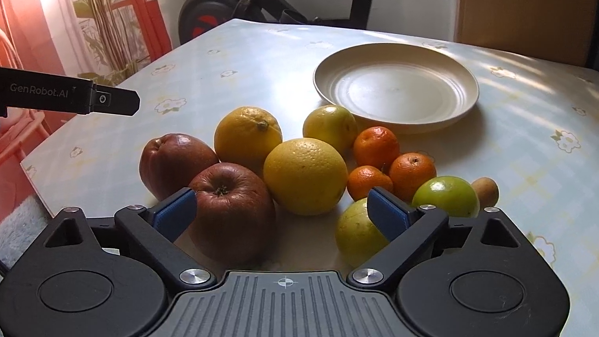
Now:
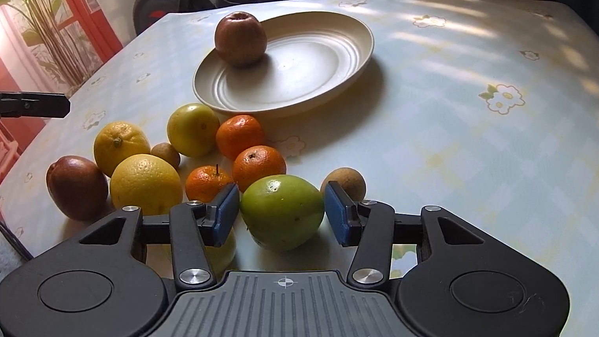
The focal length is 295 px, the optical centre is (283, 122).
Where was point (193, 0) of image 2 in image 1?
[248, 12]
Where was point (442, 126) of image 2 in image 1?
[531, 156]
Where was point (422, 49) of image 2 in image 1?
[504, 94]
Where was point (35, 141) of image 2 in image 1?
[79, 117]
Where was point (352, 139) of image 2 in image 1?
[470, 159]
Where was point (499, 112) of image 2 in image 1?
[565, 151]
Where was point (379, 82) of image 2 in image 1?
[479, 116]
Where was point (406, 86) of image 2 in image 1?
[499, 122]
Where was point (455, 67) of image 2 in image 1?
[530, 113]
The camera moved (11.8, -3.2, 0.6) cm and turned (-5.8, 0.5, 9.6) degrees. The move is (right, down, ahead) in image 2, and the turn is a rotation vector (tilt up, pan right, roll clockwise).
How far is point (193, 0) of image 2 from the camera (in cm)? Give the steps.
In image 1: (248, 12)
Lens distortion: too large to triangulate
Depth by eye ≈ 95.3 cm
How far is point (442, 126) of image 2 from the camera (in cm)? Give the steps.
In image 1: (531, 156)
Lens distortion: too large to triangulate
Depth by eye ≈ 20.8 cm
